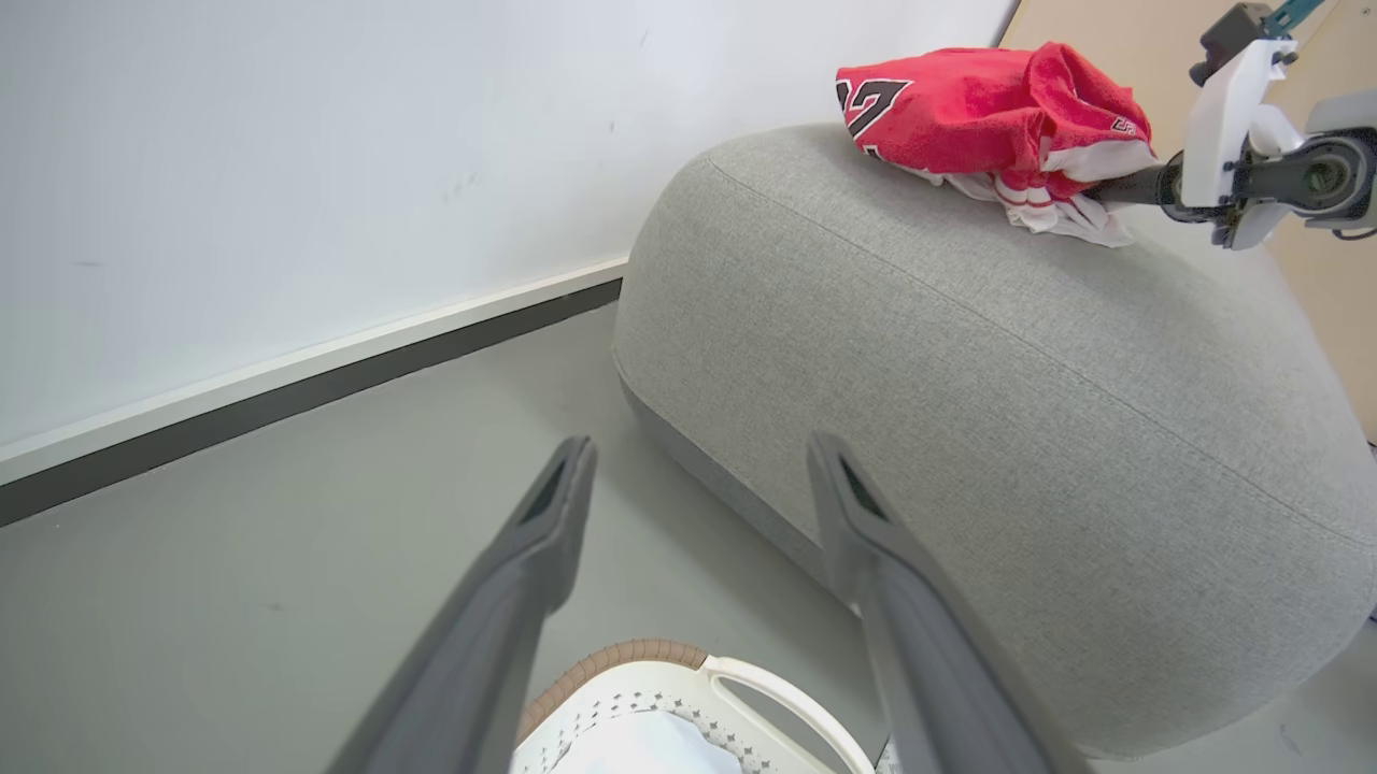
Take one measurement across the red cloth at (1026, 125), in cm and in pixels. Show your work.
Real size ≈ 18.4 cm
Edge pixels: (852, 136), (1147, 119)
Size in pixels = √((1147 − 852)² + (136 − 119)²) = 295 px
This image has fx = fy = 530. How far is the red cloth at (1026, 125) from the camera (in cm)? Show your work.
Depth = focal length × real size ÷ size in pixels = 530 × 18.4 ÷ 295 = 33.1 cm
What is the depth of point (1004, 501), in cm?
31.1
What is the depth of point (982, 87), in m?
0.346
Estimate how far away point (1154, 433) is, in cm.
27.2
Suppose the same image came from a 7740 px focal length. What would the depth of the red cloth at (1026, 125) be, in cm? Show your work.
Depth = focal length × real size ÷ size in pixels = 7740 × 18.4 ÷ 295 = 482.8 cm
